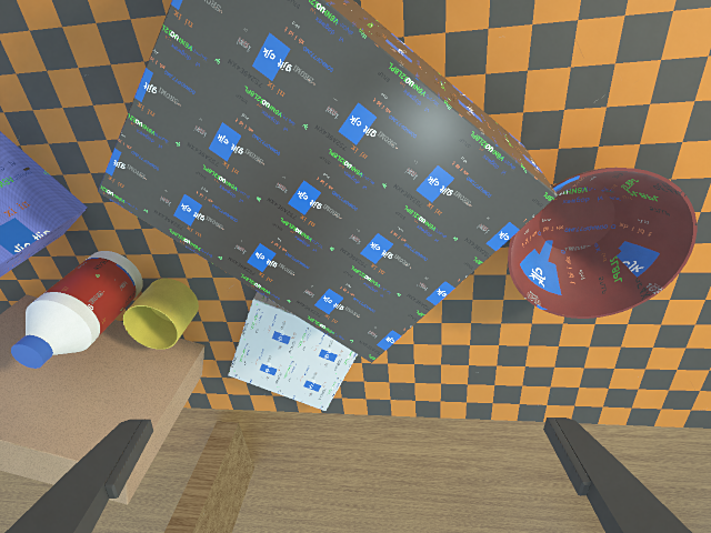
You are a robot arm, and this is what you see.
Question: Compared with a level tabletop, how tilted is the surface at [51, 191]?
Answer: Approximately 90 deg

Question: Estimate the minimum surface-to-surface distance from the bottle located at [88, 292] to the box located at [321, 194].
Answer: Approximately 16 centimetres

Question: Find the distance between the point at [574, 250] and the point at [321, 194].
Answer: Approximately 27 centimetres

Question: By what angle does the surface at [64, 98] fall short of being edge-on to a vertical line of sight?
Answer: Approximately 90 deg

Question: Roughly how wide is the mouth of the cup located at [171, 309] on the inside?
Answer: Approximately 6 centimetres

